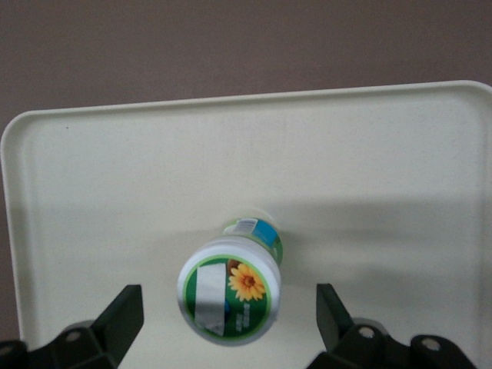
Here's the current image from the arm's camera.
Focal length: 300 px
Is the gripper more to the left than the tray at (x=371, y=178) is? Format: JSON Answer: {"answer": true}
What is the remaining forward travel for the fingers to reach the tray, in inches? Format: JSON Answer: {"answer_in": 2.7}
